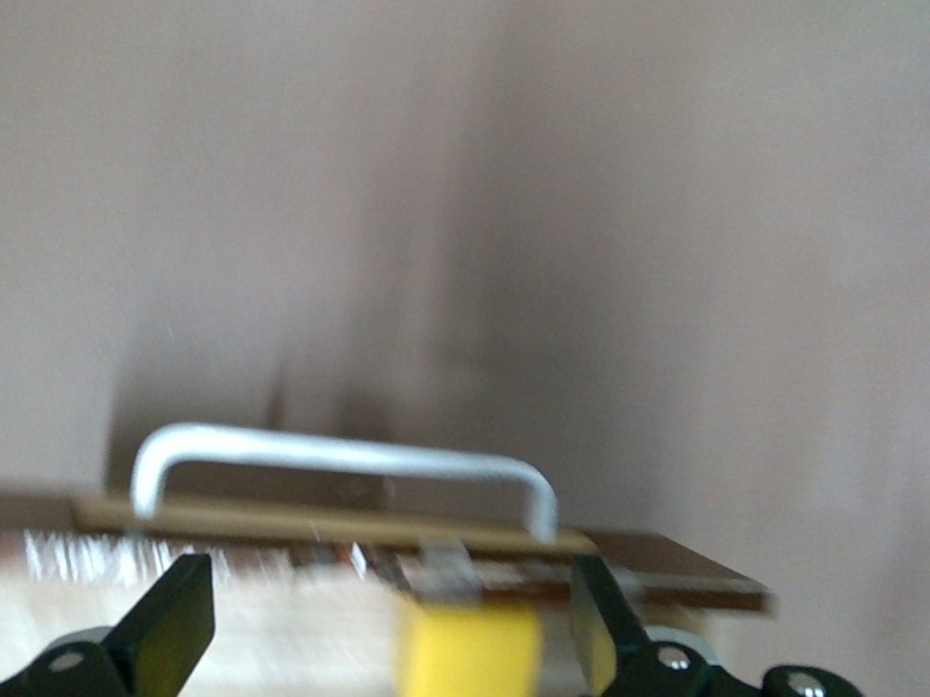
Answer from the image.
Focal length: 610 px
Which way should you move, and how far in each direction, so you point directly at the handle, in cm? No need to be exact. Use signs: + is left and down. +11, +0
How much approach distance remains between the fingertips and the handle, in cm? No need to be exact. 13
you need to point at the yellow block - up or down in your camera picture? down
